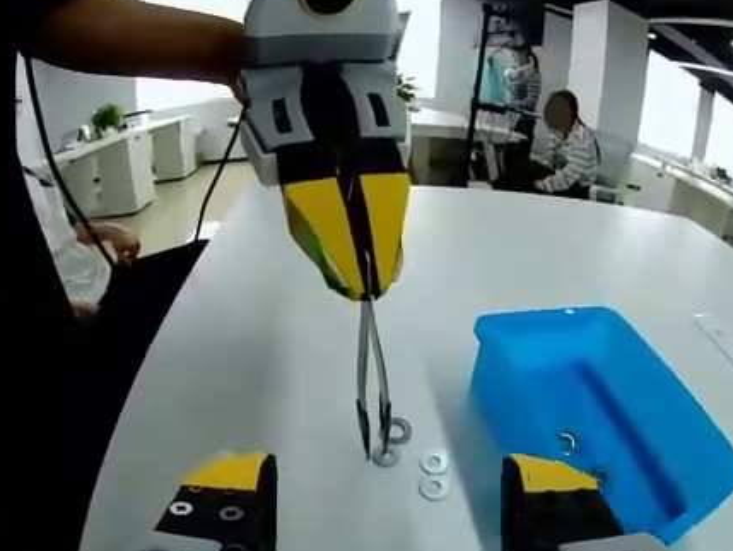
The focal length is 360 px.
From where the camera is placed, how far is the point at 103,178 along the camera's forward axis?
8.254 ft

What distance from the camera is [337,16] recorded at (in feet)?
0.460

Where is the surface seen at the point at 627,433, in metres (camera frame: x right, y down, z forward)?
(0.175, 0.105, 0.179)

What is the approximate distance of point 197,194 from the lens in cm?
313.1

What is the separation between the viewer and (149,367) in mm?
233

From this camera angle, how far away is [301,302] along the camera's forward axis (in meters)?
0.317

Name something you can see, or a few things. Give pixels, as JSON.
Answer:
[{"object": "tweezers", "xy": [364, 372]}]

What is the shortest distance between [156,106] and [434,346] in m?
4.714

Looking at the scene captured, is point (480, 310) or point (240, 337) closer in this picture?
point (240, 337)

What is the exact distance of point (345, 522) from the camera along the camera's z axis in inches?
5.80

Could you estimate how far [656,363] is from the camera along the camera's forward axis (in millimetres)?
174

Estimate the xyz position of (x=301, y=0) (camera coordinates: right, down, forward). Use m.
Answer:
(-0.032, -0.127, 0.130)

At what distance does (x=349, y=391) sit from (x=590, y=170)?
2.105 m

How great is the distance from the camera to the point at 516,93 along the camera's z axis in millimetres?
1636

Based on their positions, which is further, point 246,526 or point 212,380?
point 212,380

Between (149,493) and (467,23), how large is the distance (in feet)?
15.461

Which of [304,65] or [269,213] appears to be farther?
[269,213]

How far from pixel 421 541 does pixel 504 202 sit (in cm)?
58.5
